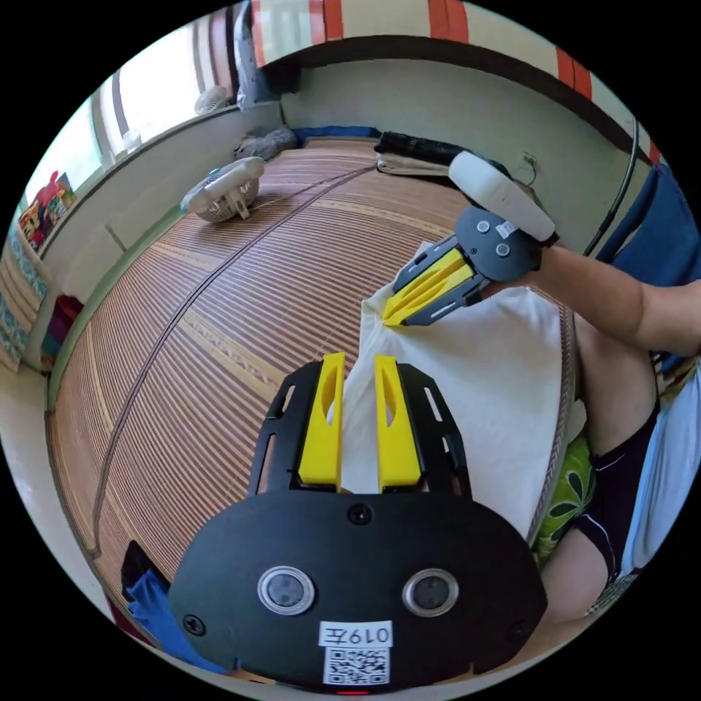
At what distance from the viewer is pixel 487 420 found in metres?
0.399

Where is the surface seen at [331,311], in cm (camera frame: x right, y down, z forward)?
(-6.5, -11.8, 52.9)

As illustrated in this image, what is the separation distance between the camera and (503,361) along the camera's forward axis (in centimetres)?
45.2

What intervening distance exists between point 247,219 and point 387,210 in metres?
0.721

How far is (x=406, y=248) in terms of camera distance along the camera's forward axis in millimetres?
629

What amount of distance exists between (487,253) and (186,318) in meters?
0.866

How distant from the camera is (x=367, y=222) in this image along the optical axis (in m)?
0.713

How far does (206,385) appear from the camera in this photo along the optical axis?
454mm

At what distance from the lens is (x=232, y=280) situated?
2.026ft

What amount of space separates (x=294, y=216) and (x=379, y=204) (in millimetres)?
389

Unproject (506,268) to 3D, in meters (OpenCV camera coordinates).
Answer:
(0.259, -0.151, 0.278)

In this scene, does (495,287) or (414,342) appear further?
(414,342)

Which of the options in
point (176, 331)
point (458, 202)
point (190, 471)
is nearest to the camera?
point (190, 471)

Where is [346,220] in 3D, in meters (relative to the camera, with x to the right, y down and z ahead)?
(-0.037, -0.546, 0.726)

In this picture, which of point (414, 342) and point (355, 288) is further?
point (355, 288)

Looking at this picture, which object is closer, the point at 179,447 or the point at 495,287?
the point at 495,287

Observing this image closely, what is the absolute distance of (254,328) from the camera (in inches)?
20.43

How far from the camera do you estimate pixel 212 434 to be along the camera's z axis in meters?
0.402

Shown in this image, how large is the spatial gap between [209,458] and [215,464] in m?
0.022

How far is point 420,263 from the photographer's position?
42.1 cm

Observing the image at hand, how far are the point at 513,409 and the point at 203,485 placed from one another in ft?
2.539

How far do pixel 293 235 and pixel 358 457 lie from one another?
0.790 m

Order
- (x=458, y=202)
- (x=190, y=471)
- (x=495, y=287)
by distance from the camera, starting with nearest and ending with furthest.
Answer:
(x=495, y=287) < (x=190, y=471) < (x=458, y=202)
